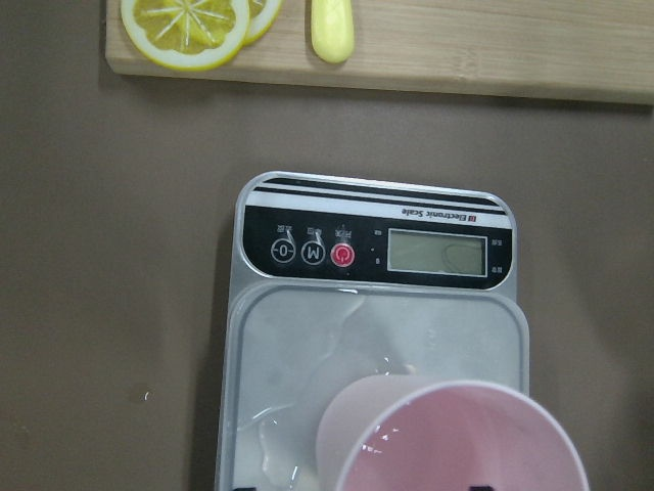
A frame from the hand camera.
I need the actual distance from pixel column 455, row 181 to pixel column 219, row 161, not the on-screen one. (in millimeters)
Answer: 131 millimeters.
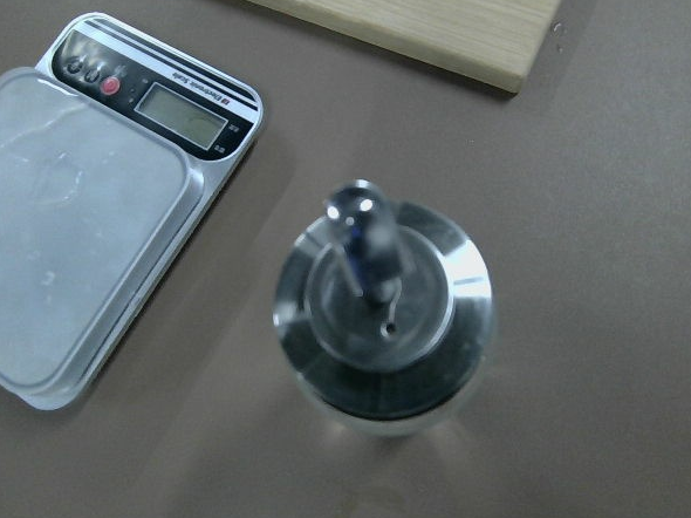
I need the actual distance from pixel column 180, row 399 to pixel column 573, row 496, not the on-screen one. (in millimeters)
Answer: 201 millimeters.
